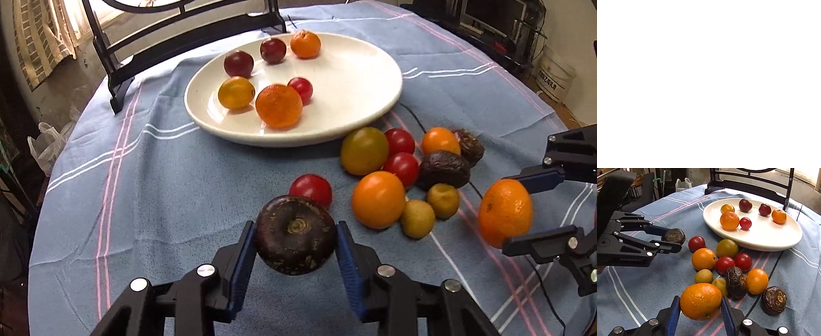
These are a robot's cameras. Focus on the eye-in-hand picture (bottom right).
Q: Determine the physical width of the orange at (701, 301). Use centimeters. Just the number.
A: 3.8
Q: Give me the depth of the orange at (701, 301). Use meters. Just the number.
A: 0.105
